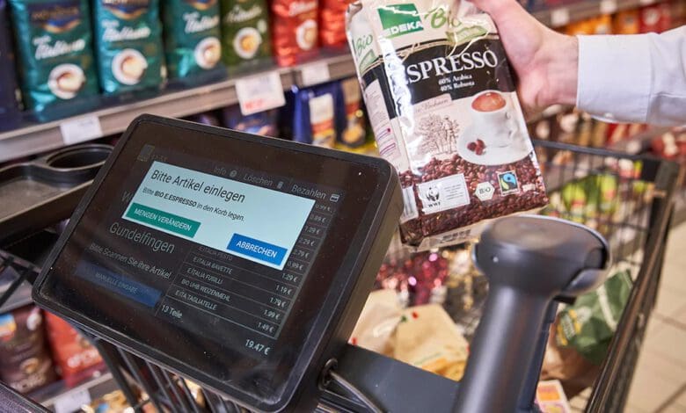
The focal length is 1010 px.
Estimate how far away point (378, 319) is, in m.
1.167
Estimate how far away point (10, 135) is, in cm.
138.4
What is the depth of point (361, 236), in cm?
78.9
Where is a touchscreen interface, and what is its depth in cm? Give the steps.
Pixel: (210, 245)
Endpoints: (86, 240), (316, 253)
Size in the image = sqrt((316 - 86)**2 + (253 - 240)**2) = 230 px
Actual size ~ 18.9 cm
Distance from the camera = focal length * actual size / size in the image = 1010 * 18.9 / 230 = 83.0 cm
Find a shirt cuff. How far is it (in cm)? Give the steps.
Pixel: (614, 77)
Endpoints: (609, 36), (620, 121)
Size in the image = sqrt((620 - 609)**2 + (121 - 36)**2) = 86 px
Actual size ~ 9.5 cm
Distance from the camera = focal length * actual size / size in the image = 1010 * 9.5 / 86 = 111.6 cm
